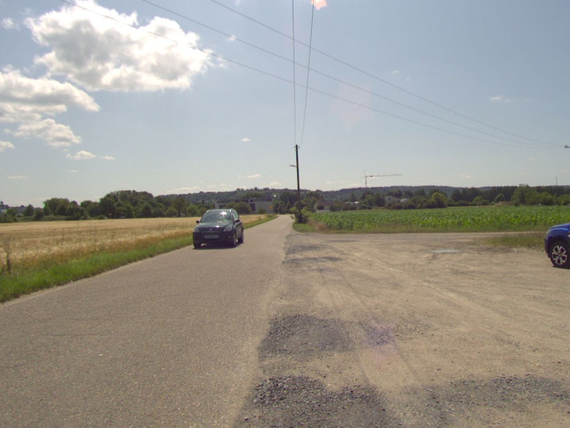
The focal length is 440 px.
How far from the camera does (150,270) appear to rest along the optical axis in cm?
1195

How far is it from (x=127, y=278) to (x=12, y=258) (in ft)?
9.61

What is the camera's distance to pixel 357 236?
24181mm

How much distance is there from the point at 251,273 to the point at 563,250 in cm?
797

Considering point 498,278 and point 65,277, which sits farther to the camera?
point 65,277

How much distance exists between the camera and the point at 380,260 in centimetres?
1317

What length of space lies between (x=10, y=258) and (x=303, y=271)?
24.9 feet

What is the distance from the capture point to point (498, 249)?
15031 millimetres

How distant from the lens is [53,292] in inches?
352

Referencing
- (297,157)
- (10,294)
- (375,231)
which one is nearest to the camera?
(10,294)

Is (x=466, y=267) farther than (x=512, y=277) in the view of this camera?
Yes

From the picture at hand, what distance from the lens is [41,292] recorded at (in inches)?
355

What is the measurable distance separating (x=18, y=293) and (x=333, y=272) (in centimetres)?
661

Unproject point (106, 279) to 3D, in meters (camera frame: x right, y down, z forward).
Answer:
(-4.19, 1.49, 10.78)

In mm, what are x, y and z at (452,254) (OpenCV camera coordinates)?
(5490, 1292, 14066)

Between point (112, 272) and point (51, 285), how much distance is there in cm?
263

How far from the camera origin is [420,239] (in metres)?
20.7

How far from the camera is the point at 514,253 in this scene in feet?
44.2

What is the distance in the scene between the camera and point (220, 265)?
12.7m

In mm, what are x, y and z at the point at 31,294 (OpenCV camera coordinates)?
(-4790, 1480, 8775)

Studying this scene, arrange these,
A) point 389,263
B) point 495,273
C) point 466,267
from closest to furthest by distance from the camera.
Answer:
1. point 495,273
2. point 466,267
3. point 389,263

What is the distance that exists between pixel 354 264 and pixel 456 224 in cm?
1586
